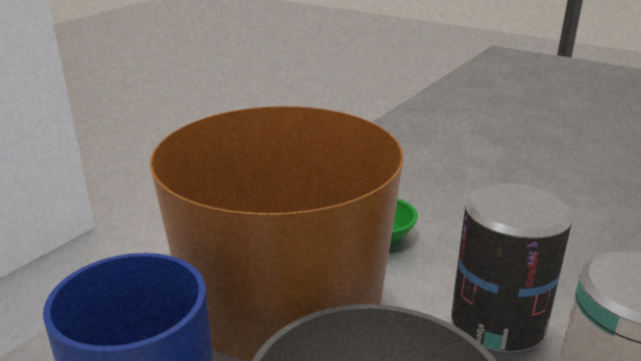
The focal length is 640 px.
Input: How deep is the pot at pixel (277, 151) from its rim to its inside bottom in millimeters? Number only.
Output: 131
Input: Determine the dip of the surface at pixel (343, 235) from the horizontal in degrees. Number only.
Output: 86
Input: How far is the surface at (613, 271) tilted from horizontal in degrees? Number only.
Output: 0
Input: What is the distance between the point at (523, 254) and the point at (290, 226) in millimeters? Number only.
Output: 162
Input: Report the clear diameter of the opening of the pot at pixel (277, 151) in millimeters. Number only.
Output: 185
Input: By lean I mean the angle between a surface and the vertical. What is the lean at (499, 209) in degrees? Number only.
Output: 90
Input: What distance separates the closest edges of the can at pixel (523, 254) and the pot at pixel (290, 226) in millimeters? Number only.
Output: 50
